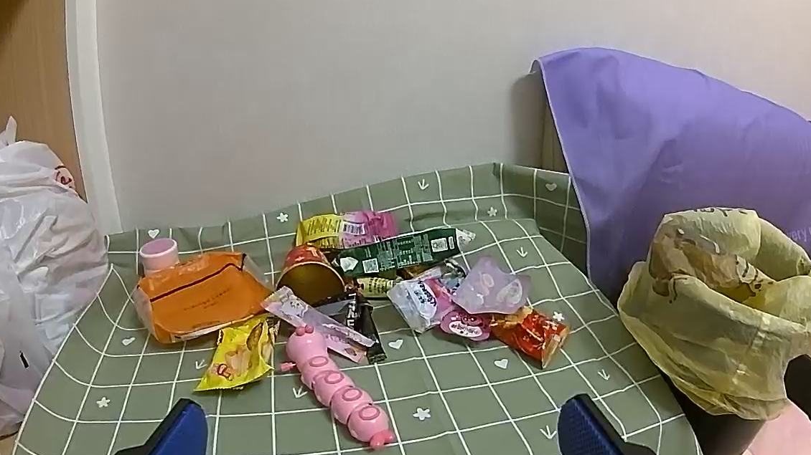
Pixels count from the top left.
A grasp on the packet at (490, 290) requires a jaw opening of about 7 centimeters.
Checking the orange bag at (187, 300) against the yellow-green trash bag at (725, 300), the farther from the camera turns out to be the orange bag.
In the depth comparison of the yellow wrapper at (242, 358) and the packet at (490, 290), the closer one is the yellow wrapper.
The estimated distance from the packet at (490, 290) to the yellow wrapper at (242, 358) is 26 centimeters.
